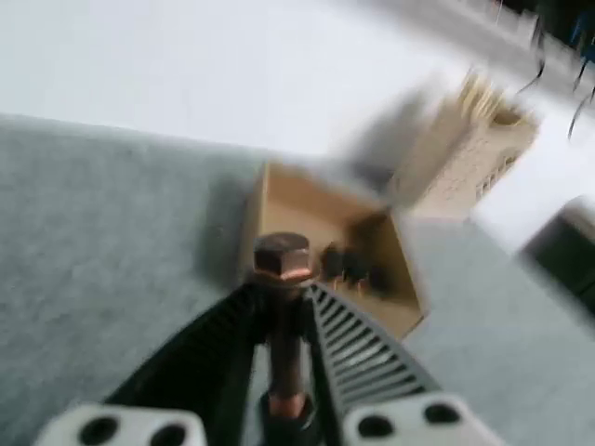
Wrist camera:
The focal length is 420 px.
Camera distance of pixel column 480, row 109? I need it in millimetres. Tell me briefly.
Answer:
I'd say 546 millimetres.
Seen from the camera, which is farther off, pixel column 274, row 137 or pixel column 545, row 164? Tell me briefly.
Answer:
Pixel column 545, row 164, by depth.
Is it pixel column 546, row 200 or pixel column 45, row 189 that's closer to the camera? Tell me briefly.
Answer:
Pixel column 45, row 189 is the nearer one.
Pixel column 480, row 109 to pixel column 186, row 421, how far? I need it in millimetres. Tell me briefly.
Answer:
Straight line: 568 millimetres.
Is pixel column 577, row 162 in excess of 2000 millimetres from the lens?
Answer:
No.
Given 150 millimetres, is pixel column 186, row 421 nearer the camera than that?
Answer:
Yes.
